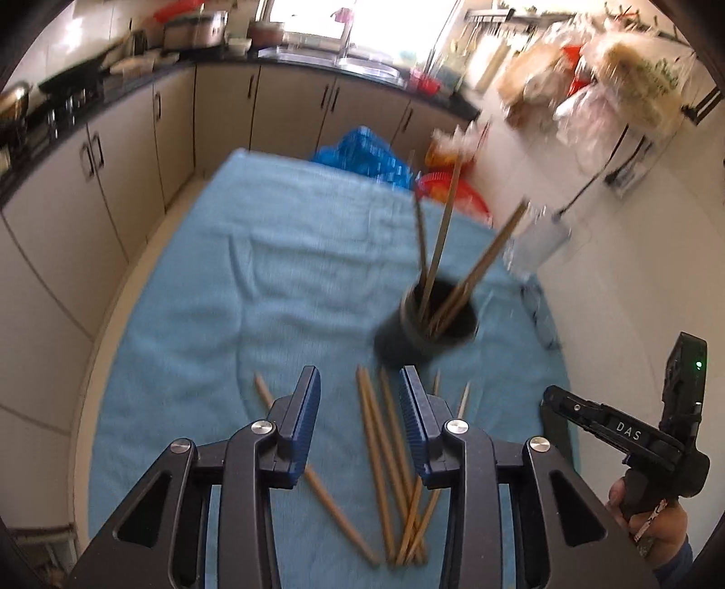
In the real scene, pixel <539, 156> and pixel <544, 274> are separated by 40.8 centimeters, point to point.
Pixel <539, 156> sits 68.8 centimeters from the camera.
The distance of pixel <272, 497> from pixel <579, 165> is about 85.9 centimeters.
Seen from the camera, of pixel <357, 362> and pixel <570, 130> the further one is pixel <570, 130>.
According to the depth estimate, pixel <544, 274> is 66.9 centimeters from the camera.
